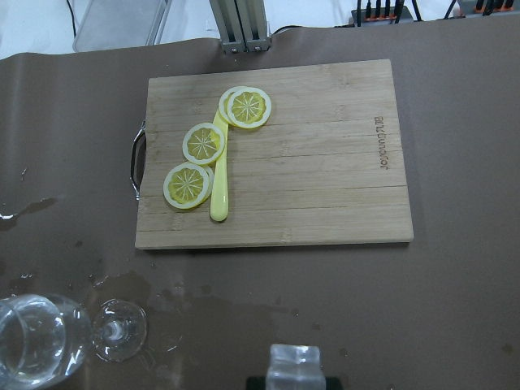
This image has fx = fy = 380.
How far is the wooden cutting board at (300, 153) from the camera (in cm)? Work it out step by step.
Physical size ≈ 32.1 cm
Endpoints: (147, 159), (401, 150)
Apparent size = √((401 - 147)² + (159 - 150)²) = 254 px
Depth = focal length × physical size / apparent size = 380 × 32.1 / 254 = 48.0 cm
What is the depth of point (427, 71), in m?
0.496
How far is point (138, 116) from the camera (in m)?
0.530
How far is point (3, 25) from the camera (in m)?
0.753
